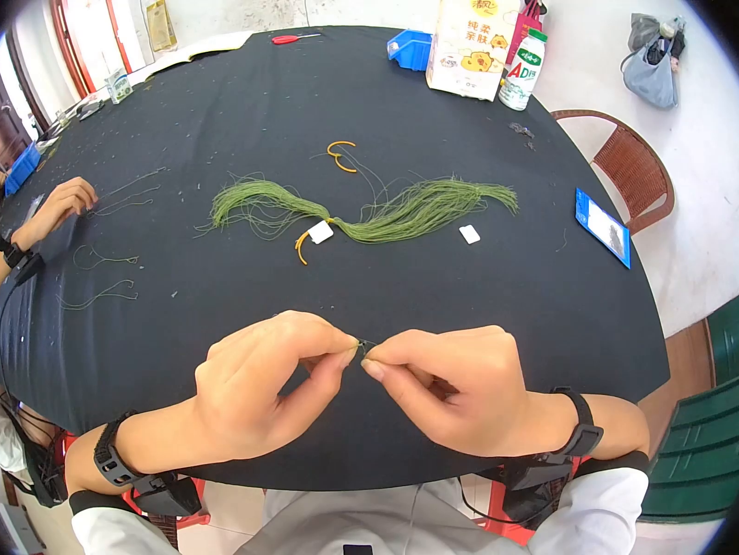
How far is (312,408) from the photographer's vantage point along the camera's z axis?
0.13 m

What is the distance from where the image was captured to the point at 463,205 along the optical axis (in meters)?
0.31

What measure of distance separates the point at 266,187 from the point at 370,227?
0.417 ft

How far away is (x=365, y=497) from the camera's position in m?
0.29

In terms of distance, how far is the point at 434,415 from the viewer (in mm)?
127

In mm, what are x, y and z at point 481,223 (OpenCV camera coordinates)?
(129, -62, 305)

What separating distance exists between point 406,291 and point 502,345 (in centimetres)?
13.8

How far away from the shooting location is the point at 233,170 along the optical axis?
30.5 centimetres

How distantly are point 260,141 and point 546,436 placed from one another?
17.29 inches

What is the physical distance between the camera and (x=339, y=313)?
24.1cm

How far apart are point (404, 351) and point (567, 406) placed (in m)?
0.14

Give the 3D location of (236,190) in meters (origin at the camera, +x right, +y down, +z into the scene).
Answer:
(-0.151, -0.101, 0.289)

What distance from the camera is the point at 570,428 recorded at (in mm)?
145

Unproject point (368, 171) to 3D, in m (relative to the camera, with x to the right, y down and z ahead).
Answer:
(0.000, -0.125, 0.318)

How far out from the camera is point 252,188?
29.1 cm

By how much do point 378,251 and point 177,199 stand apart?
0.814ft

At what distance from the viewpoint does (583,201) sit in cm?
34.9
